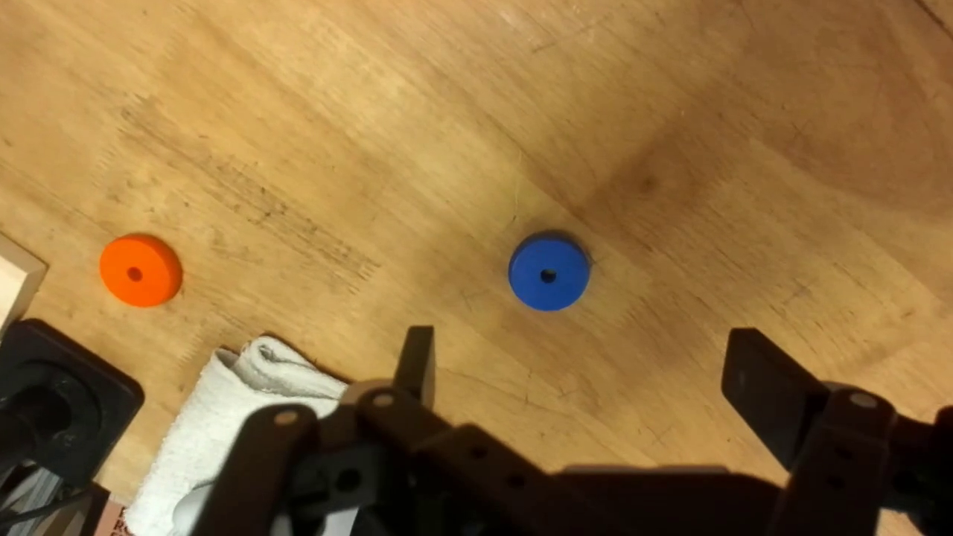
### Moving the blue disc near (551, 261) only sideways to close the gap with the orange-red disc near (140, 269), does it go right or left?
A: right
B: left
B

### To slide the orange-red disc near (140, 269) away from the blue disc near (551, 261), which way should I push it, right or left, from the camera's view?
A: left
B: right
A

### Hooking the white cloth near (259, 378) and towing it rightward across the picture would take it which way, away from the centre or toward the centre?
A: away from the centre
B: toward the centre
B

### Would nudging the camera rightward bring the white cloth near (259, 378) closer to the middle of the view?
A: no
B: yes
A

